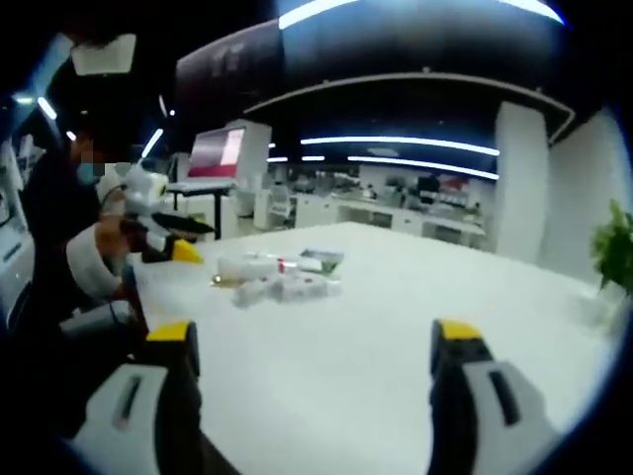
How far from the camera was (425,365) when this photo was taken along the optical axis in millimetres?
192

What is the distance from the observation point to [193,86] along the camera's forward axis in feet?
2.116

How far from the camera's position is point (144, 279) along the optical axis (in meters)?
0.310

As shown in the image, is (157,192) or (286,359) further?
(157,192)

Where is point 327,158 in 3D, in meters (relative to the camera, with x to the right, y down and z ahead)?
(0.322, -1.875, 4.856)

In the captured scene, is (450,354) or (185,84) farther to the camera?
(185,84)

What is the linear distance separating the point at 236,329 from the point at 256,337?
0.107 feet

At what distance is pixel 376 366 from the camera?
7.86 inches

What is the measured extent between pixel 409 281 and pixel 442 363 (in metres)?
0.428

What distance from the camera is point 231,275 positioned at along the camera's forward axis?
1.242 ft

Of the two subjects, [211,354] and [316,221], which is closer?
[211,354]

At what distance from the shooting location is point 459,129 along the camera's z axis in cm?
288.7

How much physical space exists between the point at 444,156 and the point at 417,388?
210.57 inches

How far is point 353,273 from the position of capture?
48.0 centimetres

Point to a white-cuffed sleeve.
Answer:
(91,269)

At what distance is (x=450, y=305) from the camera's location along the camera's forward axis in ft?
1.092

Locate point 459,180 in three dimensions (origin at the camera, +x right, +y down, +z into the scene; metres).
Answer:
(3.559, -1.342, 4.072)

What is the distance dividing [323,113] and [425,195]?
10.085 feet
